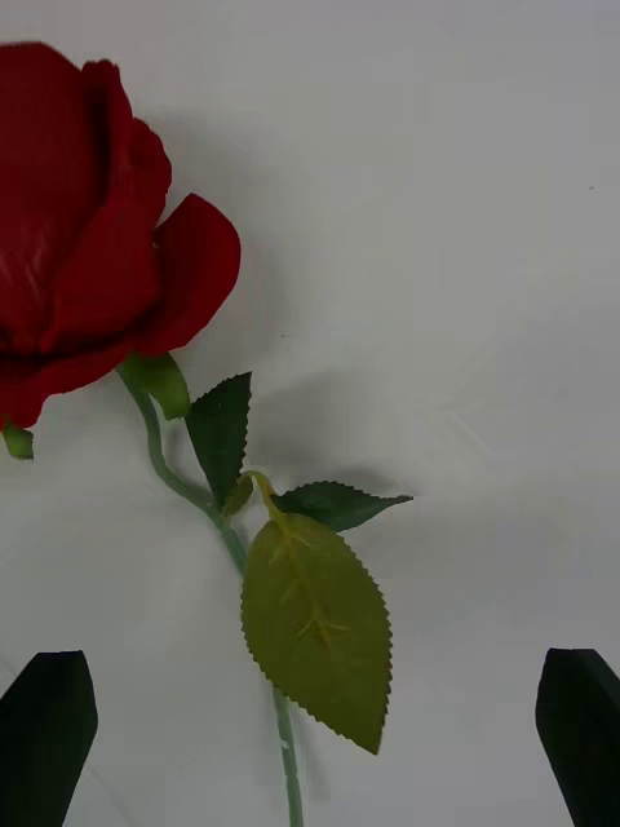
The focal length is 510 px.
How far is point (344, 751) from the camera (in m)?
0.24
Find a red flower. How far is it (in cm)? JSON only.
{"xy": [83, 268], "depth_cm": 11.0}
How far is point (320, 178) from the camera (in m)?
0.16
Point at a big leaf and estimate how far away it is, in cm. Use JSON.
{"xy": [218, 429], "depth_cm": 16.9}
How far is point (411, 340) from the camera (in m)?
0.18
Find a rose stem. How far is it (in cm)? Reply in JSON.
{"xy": [154, 434], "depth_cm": 18.4}
